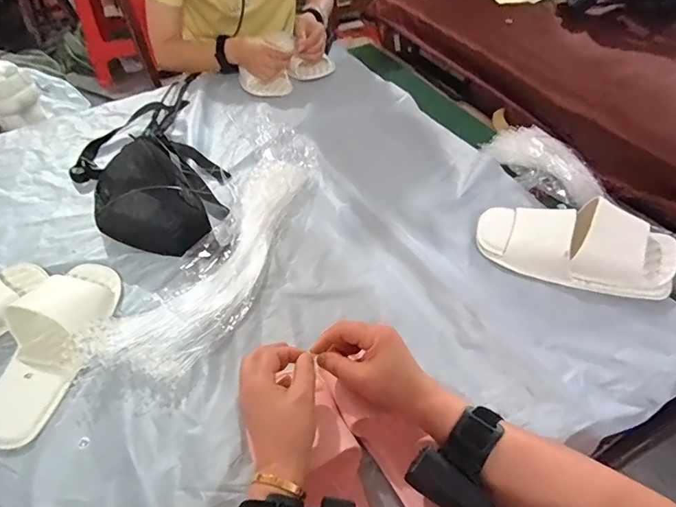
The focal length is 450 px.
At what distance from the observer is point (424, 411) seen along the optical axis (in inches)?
16.40

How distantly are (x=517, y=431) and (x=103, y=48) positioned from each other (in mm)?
2601

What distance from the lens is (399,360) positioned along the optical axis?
1.407ft

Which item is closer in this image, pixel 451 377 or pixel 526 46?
pixel 451 377

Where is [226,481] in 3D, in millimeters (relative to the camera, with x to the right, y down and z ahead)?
(-111, 229, 441)

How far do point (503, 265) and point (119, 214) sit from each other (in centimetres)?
55.1

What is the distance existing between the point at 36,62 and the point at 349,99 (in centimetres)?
213.9

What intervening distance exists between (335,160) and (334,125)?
4.16 inches

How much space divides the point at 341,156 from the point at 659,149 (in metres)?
0.46

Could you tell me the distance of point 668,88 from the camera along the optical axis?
0.72 meters

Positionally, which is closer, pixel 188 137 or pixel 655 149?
pixel 655 149

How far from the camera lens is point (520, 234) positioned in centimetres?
62.4

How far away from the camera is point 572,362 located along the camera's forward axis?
0.52m

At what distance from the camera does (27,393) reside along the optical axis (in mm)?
504

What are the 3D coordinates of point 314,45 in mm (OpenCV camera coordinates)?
(-50, -434, 954)

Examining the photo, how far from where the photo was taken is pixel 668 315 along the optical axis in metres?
0.56

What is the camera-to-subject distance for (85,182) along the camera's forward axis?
775mm

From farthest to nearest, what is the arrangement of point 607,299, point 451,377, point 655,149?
1. point 655,149
2. point 607,299
3. point 451,377

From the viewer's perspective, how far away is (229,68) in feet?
3.20

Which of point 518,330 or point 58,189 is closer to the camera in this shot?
point 518,330

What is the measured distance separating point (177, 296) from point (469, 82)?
2.222 feet

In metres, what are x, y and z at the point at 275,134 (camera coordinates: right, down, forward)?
(-0.108, -0.204, 0.780)

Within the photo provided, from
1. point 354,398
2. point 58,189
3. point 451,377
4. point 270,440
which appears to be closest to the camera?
point 270,440
